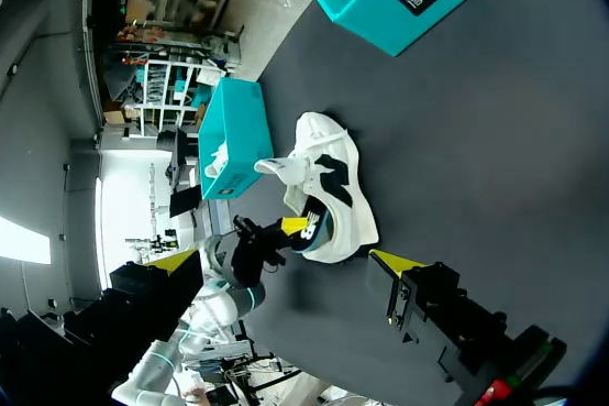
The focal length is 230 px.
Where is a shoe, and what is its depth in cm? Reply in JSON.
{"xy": [318, 173], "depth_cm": 37.3}
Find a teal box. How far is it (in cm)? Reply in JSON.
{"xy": [235, 118], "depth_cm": 64.1}
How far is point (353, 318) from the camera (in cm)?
38.6
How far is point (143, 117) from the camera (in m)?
4.017
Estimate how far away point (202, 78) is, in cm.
333.6
